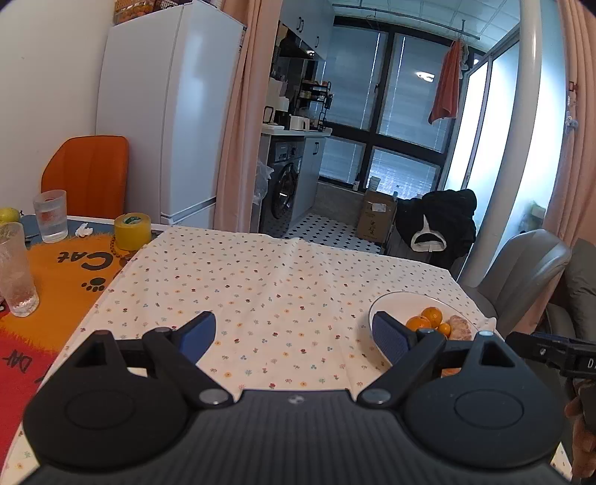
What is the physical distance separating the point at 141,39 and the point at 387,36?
2.474 metres

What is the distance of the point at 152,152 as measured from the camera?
0.886 metres

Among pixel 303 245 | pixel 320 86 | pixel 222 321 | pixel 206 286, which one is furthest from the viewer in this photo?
pixel 320 86

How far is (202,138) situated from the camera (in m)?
1.014

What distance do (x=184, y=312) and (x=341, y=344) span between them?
0.221 m

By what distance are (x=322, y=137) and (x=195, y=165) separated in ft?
5.862

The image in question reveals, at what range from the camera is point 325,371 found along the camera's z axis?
31.9 cm

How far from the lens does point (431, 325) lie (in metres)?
0.376

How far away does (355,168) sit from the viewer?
9.190 feet

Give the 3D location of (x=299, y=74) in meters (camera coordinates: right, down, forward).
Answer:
(0.038, -1.811, 2.468)

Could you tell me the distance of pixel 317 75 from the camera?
254.5 cm

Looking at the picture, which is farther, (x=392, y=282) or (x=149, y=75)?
(x=149, y=75)

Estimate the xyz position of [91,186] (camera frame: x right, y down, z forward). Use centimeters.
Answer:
(-81.3, -25.1, 86.5)

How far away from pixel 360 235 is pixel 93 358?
2.641 meters

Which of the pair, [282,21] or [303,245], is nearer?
[303,245]

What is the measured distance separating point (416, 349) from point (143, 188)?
3.638ft

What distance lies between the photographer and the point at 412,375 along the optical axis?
6.6 cm

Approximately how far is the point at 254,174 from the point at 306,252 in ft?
2.929

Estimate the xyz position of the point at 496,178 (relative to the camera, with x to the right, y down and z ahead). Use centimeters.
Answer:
(101.3, -35.7, 109.5)

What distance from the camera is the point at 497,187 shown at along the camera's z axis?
3.553ft

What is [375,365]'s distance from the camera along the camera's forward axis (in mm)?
332

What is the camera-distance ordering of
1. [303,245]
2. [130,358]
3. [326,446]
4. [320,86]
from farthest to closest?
[320,86] > [303,245] > [130,358] > [326,446]
